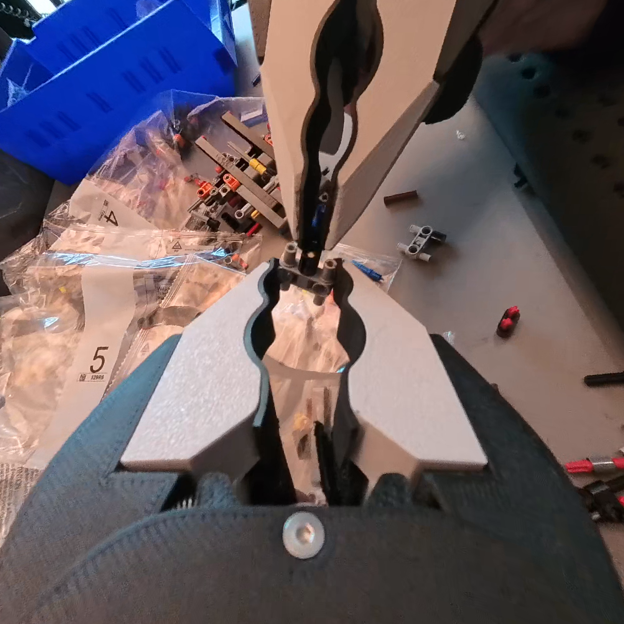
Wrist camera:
Is the spot at [447, 264] in front of the spot at [84, 336], as seen from the camera? True or false? Answer: True
Is the spot at [67, 291] in front of the spot at [342, 482], as seen from the camera? True or false? Answer: False
Is the spot at [401, 90] in front of the spot at [148, 561], as seen from the camera? True or false? Answer: False
